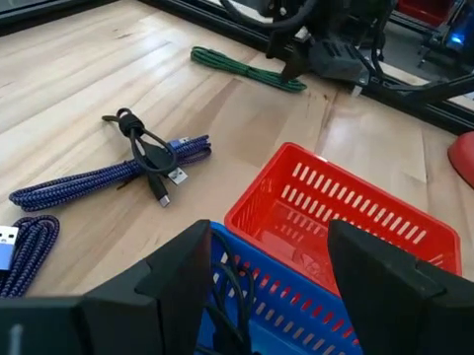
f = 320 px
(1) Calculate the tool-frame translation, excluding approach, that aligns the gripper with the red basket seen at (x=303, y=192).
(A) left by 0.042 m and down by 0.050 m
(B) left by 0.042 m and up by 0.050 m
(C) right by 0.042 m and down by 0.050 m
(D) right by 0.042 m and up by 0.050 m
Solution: C
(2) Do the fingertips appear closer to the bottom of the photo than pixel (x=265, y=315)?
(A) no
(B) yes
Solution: A
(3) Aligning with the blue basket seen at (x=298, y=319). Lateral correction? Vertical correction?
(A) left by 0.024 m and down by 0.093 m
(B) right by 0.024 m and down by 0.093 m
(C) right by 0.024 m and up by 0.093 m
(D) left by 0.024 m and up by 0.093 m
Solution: B
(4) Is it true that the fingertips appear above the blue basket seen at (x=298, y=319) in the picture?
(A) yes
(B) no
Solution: A
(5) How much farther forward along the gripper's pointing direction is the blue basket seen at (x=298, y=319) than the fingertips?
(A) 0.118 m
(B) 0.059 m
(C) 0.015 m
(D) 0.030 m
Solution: B
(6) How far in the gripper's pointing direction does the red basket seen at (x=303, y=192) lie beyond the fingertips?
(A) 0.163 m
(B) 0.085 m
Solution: A
